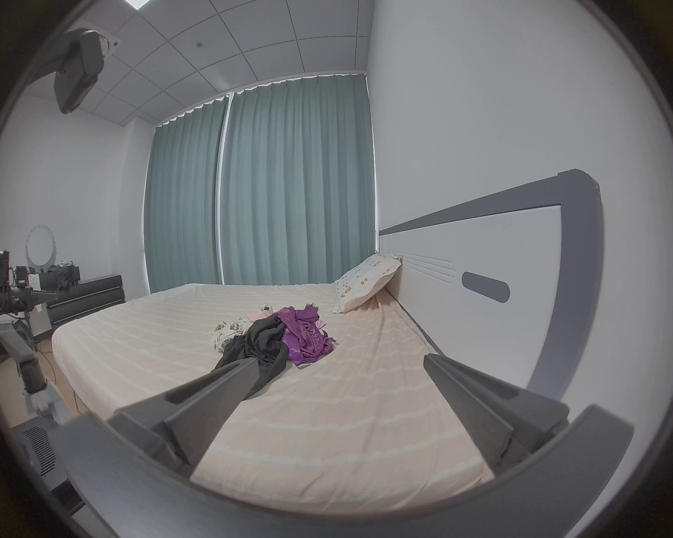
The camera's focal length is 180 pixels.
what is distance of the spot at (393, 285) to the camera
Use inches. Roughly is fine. 41 inches
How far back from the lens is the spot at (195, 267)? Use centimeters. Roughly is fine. 198 centimeters
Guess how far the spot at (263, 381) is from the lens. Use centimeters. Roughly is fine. 40 centimeters
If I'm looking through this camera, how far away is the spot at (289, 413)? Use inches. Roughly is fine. 13 inches
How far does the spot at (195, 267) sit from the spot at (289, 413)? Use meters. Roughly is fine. 2.40 meters
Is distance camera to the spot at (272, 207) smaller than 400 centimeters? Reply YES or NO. YES
